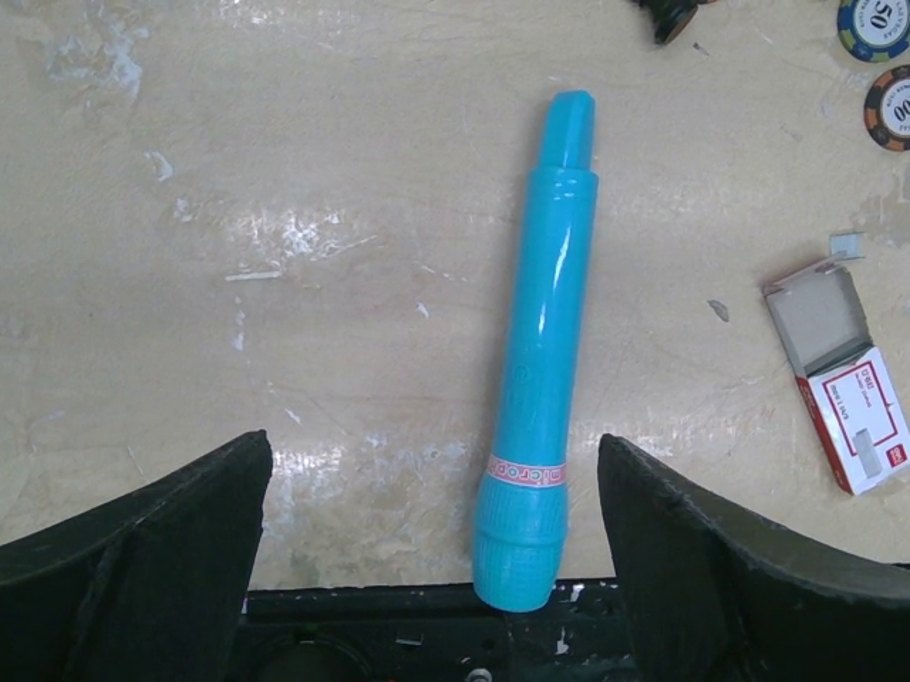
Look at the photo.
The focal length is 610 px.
Operator: Give the distance from the end effector fingertips to the poker chip at (907, 95).
(A) 30.1 cm
(B) 16.8 cm
(C) 53.9 cm
Robot: A
Operator: what depth is the blue tube at (522, 489) at
(A) 38.1 cm
(B) 27.0 cm
Robot: B
Operator: Exercise: find the lateral displacement from the fingertips to the blue tube at (522, 489).
(A) 3.2 cm to the left
(B) 3.2 cm to the right
Robot: B
